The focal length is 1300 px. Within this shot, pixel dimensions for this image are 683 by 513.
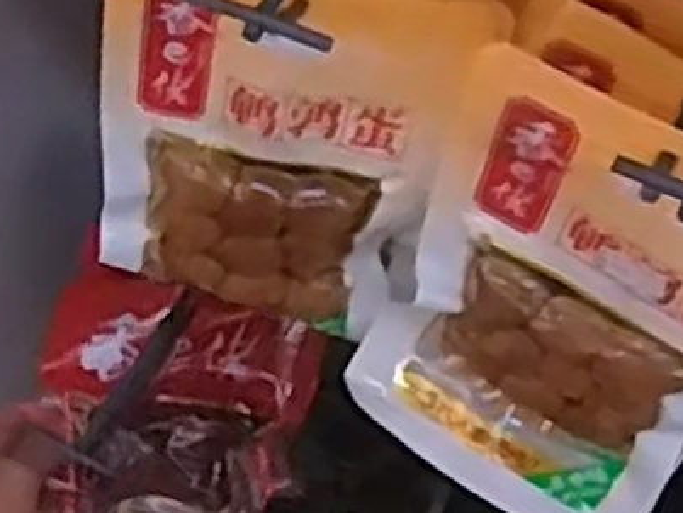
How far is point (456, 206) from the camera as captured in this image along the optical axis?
448 millimetres

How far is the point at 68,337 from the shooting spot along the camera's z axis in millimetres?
687

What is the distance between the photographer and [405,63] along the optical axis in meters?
0.430

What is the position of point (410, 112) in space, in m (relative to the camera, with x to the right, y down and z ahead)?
(0.022, -0.047, 0.445)

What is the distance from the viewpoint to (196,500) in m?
0.671

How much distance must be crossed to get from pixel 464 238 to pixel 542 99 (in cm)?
6.9

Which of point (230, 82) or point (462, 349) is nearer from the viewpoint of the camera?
point (230, 82)

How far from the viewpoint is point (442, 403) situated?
0.501m

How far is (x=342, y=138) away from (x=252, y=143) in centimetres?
3.1

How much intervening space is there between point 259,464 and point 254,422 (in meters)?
0.023

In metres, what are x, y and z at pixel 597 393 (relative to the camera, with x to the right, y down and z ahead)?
(0.087, 0.047, 0.457)

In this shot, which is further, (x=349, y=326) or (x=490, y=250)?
(x=349, y=326)

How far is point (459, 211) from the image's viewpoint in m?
0.449

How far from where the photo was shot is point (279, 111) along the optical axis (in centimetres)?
44.2

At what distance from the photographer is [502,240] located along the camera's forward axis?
449 mm

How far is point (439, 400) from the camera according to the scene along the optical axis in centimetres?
50.2

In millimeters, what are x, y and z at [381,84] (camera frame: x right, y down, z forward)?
(12, -56, 438)

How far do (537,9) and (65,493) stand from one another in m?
0.369

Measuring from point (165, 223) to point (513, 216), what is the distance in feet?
0.414
